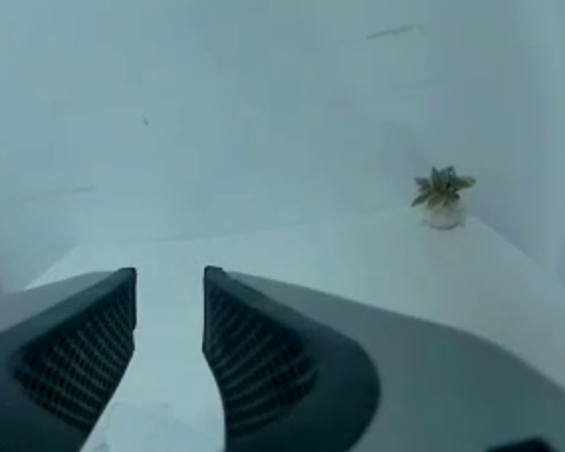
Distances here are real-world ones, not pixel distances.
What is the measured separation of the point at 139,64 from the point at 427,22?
50.8 cm

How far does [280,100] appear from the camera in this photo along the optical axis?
0.476m

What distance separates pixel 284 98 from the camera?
47.5cm

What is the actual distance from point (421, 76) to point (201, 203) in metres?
0.442

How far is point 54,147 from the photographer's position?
0.489m

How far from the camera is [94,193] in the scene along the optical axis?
53.6cm

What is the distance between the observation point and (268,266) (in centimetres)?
47.0

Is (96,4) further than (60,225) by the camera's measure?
No

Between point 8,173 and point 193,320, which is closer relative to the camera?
point 193,320

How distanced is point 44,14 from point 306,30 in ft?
1.741

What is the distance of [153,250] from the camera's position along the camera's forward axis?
0.547m

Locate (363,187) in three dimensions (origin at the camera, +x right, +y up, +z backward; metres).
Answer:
(0.141, 0.062, -0.543)

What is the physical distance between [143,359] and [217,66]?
441 mm

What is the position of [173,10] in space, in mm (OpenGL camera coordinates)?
(-167, 362, -397)

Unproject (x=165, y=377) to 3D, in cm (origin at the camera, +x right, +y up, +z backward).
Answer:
(-10.7, -16.2, -29.7)

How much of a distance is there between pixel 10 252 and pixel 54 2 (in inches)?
25.90

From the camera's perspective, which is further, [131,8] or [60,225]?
[60,225]

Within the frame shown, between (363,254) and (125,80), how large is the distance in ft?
1.609

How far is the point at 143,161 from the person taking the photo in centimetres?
51.1

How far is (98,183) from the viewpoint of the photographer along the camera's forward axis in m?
0.527

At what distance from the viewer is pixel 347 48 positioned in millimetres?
445
